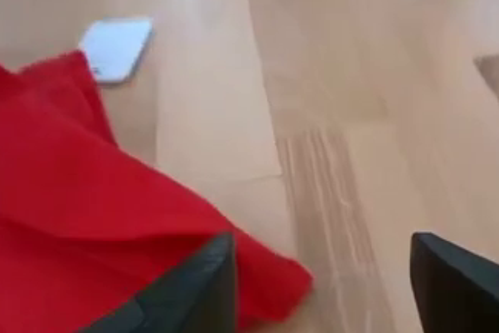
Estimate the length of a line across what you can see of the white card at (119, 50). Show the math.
Real size ≈ 3.0 cm
Endpoints: (83, 50), (142, 50)
Size in pixels = 142 − 83 = 59 px
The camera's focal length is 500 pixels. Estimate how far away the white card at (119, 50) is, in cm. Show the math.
Distance = focal length × real size / size in pixels = 500 × 3.0 / 59 = 25.4 cm
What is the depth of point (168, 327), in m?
0.065
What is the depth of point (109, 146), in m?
0.178
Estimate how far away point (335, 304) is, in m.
0.151
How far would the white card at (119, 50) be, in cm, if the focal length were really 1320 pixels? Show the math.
Distance = focal length × real size / size in pixels = 1320 × 3.0 / 59 = 67.1 cm
